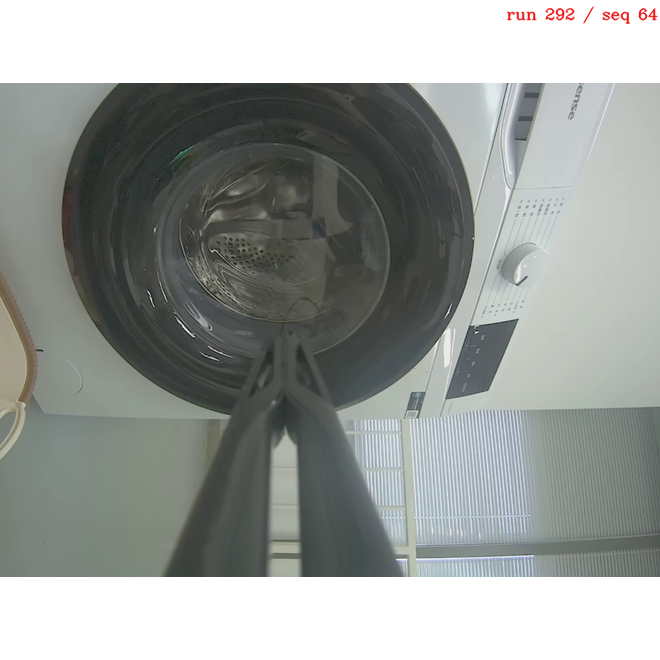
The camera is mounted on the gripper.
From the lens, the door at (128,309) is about 42.8 centimeters away.
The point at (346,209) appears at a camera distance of 42.8 centimeters.
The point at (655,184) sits 44.8 centimeters from the camera.
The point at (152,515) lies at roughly 110.1 centimeters from the camera.
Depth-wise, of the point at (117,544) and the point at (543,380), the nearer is the point at (543,380).
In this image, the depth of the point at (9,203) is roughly 37.1 centimeters.
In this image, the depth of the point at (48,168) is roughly 35.2 centimeters.
